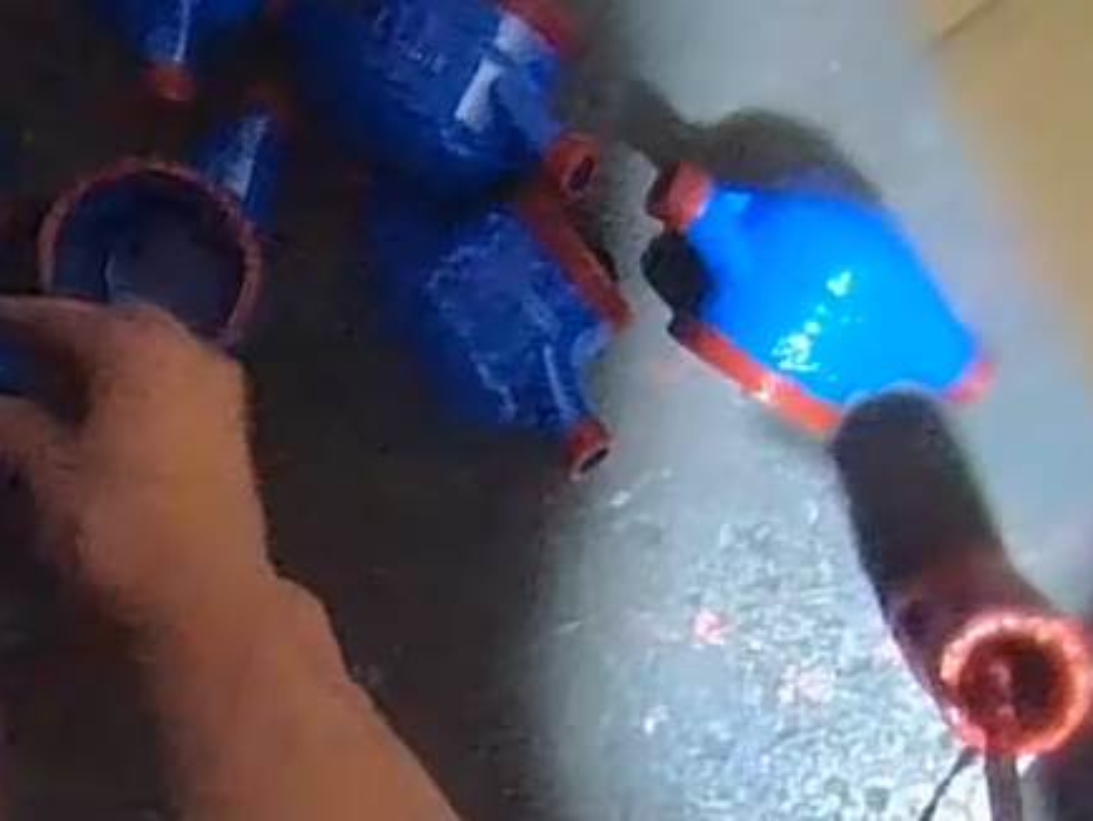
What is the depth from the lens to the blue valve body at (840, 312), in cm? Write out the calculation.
Edges: (672, 308), (989, 376)
True span parallel to the image plane: about 13.0 cm
Span in pixels = sqrt((989 - 672)^2 + (376 - 308)^2) = 324 px
Focal length: about 1460 px
Distance = focal length * true span / span in pixels = 1460 * 13.0 / 324 = 58.6 cm
